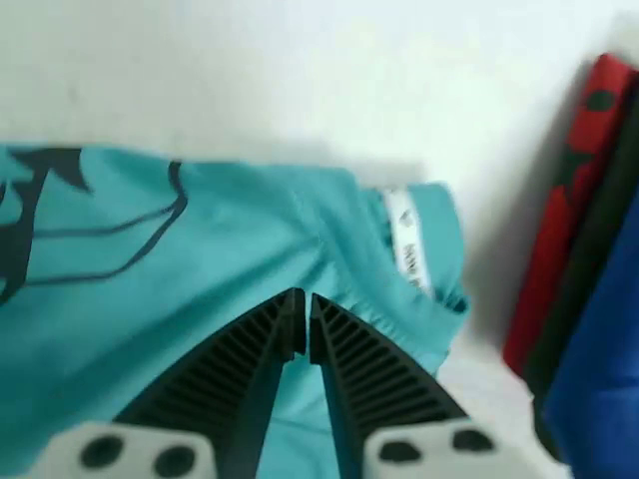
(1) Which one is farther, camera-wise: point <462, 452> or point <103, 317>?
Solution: point <103, 317>
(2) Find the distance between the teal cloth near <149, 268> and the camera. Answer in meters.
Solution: 0.182
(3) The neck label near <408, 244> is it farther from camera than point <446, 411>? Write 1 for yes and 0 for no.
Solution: 1
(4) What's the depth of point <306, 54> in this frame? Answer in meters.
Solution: 0.174
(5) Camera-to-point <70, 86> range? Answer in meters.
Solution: 0.173
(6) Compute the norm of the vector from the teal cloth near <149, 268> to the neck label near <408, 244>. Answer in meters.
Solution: 0.104
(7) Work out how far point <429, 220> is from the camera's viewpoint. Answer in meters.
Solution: 0.178
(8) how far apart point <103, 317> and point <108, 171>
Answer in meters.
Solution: 0.059
